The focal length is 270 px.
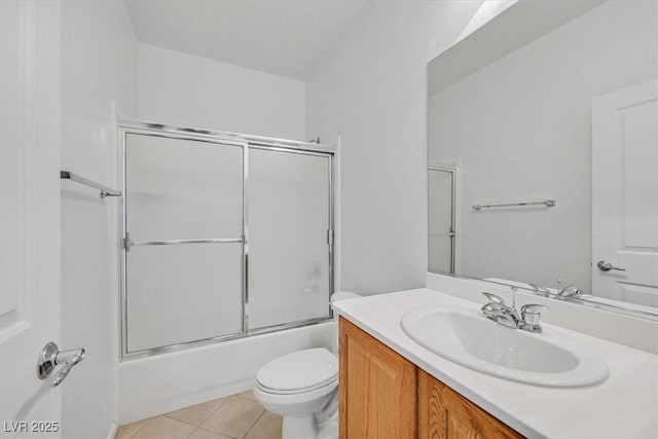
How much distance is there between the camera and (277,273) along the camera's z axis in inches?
83.4

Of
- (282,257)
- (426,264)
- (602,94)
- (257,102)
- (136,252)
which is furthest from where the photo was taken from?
(257,102)

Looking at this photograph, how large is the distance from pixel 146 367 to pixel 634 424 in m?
2.09

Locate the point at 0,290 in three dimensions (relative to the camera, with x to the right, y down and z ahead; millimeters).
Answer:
(-502, 108, 416)

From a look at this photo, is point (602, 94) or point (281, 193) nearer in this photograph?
point (602, 94)

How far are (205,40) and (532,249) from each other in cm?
255

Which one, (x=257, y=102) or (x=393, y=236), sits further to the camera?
(x=257, y=102)

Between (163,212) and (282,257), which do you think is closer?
(163,212)

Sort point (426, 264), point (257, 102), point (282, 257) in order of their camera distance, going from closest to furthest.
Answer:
1. point (426, 264)
2. point (282, 257)
3. point (257, 102)

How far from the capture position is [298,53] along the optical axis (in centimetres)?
232

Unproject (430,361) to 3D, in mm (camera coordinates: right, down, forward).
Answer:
(244, 341, 655)

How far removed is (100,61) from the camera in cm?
127

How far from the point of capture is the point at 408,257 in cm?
148

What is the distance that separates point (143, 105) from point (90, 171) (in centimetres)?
129

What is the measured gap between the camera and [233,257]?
6.47 ft

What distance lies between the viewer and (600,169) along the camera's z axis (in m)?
0.79

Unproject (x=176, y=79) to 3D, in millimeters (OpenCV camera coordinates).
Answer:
(-1275, -1167, 2271)

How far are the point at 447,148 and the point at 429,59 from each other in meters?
0.47

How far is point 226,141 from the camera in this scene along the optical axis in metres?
1.94

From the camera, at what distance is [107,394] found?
1431mm

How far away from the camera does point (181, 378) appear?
1.73 metres

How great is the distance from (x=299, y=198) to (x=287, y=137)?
2.85ft

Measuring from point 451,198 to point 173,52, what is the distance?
8.10 ft
